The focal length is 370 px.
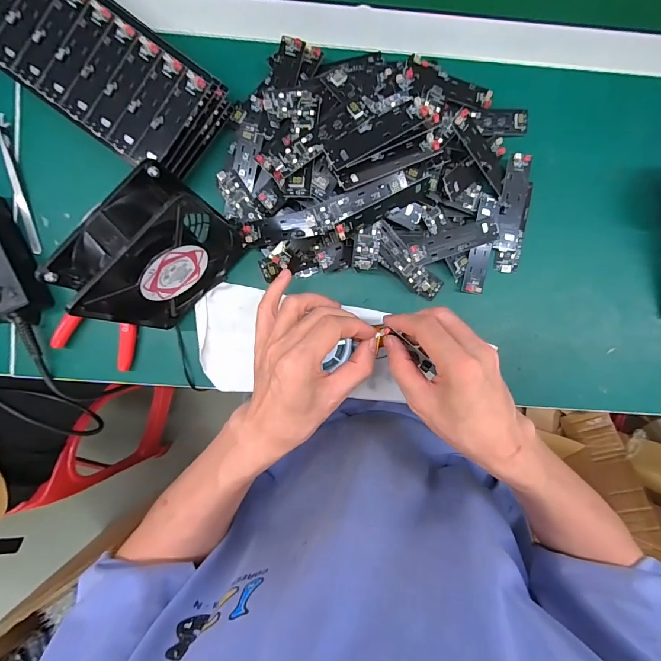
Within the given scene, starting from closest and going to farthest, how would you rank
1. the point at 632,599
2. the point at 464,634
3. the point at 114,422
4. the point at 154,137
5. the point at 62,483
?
the point at 464,634
the point at 632,599
the point at 154,137
the point at 62,483
the point at 114,422

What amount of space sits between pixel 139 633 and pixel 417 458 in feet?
0.973

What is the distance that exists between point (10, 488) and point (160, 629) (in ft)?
1.824

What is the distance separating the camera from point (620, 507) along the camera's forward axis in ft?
2.366

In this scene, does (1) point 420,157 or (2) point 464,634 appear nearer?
(2) point 464,634

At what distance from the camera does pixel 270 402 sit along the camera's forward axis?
11.51 inches

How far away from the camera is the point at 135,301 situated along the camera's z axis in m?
0.320

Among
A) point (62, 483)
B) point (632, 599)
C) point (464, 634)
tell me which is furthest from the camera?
point (62, 483)

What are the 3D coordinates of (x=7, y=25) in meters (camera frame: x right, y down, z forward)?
(-0.272, -0.260, 0.350)

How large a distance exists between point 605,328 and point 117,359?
50.2cm

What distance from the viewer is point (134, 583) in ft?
0.952

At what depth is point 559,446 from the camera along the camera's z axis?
0.795 metres

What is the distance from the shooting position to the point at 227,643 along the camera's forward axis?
0.747 feet

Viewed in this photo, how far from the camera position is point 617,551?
29.8 cm

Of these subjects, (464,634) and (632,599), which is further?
(632,599)

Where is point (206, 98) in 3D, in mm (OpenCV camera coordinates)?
(-105, -203, 339)

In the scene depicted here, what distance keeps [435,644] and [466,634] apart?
0.020 meters

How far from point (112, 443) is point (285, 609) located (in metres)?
1.187

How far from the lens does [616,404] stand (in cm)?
35.4

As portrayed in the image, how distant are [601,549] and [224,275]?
432mm

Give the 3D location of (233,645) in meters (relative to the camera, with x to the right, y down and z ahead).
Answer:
(-0.056, 0.189, 0.224)

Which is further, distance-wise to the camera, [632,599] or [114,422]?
[114,422]

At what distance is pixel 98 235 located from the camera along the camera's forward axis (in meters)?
0.275
